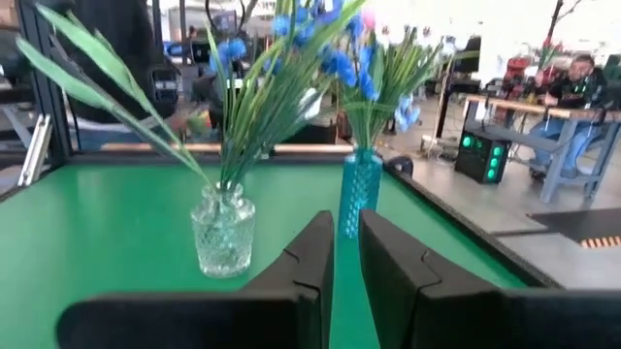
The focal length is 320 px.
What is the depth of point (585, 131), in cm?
280.8
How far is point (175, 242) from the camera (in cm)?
41.9
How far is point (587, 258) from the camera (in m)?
2.01
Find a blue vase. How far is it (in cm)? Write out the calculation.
Pixel: (363, 163)
Endpoints: (354, 237), (365, 149)
Apparent size = √((365 − 354)² + (237 − 149)²) = 89 px
True size ≈ 12.8 cm
Distance from the camera = focal length × true size ÷ apparent size = 320 × 12.8 ÷ 89 = 46.0 cm
